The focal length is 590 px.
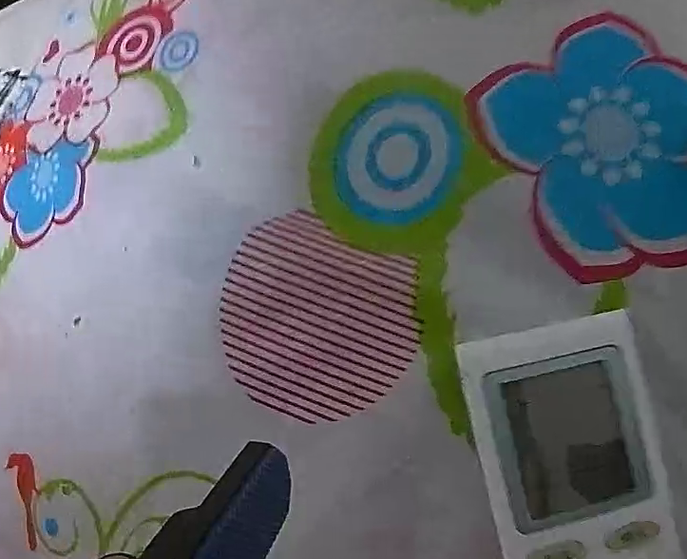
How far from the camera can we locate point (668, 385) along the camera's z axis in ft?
0.465

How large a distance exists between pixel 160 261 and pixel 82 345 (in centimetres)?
3.7

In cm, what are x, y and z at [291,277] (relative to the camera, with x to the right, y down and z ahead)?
(-1.5, -0.1, 16.5)

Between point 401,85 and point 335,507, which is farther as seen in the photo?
point 401,85

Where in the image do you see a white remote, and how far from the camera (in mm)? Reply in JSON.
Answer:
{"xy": [582, 528], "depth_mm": 121}

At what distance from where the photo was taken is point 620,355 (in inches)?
5.08

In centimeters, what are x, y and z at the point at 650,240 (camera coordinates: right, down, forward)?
(8.8, -1.2, 15.2)

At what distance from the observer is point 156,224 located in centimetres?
17.6

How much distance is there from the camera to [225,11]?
19.3cm

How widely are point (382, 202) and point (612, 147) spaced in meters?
0.072

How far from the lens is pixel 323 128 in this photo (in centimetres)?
17.5

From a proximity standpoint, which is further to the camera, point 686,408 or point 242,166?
point 242,166

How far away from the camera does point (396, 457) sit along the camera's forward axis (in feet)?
0.489

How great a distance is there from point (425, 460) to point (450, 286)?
1.87 inches

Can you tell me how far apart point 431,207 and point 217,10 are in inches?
4.33

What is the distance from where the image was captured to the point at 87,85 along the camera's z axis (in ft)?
0.638

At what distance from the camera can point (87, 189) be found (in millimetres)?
183

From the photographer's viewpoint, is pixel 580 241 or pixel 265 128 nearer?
pixel 580 241

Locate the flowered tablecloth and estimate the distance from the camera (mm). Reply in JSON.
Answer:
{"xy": [346, 21], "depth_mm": 184}
